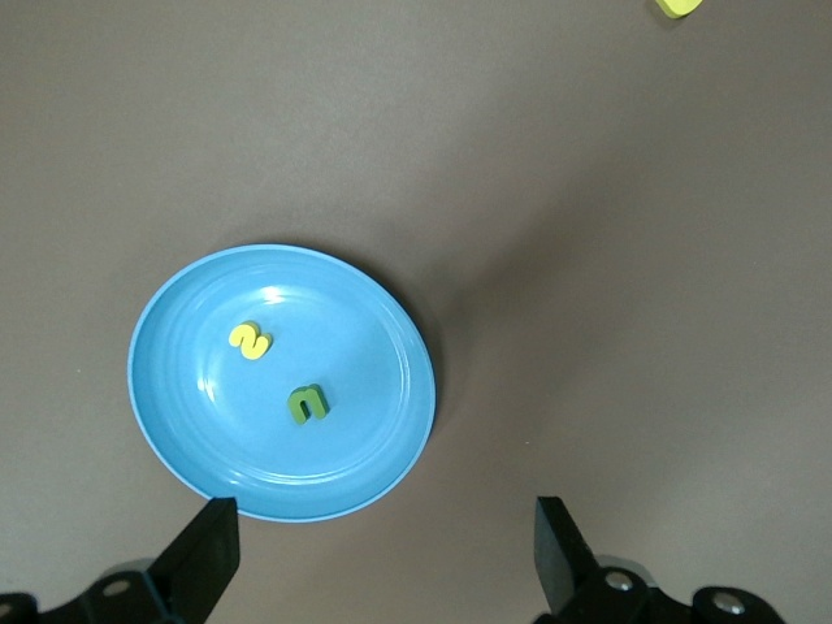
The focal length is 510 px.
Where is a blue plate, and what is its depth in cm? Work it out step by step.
Pixel: (212, 410)
Edge pixels: (140, 316), (423, 448)
Apparent size = sqrt((423 - 140)**2 + (448 - 316)**2) = 312 px
Physical size ~ 19.7 cm
Distance = focal length * physical size / apparent size = 510 * 19.7 / 312 = 32.2 cm
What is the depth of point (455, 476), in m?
0.372
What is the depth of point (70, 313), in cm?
33.4
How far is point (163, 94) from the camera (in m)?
0.296
